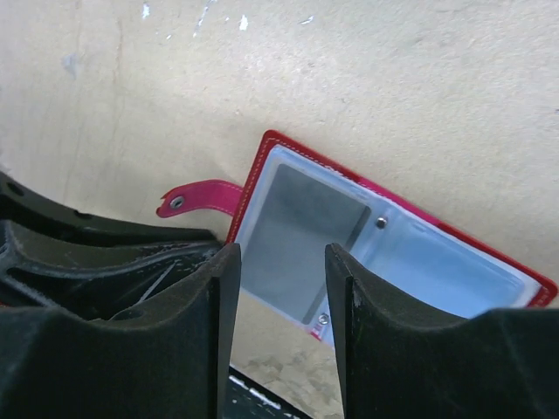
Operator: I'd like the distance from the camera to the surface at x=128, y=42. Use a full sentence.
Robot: The surface at x=128, y=42 sits 8.6 in from the camera.
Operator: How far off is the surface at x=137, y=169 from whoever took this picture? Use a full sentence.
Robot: The z-distance from the camera to the surface at x=137, y=169 is 9.7 in.
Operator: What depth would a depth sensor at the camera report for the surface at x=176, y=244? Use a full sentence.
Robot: Seen from the camera, the surface at x=176, y=244 lies at a depth of 7.7 in.
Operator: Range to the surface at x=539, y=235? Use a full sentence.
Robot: Seen from the camera, the surface at x=539, y=235 lies at a depth of 5.9 in.
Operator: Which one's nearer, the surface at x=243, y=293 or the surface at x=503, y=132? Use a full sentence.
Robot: Out of the surface at x=243, y=293 and the surface at x=503, y=132, closest to the camera is the surface at x=503, y=132.
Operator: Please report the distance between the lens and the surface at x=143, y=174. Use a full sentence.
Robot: The distance from the camera to the surface at x=143, y=174 is 9.7 in.
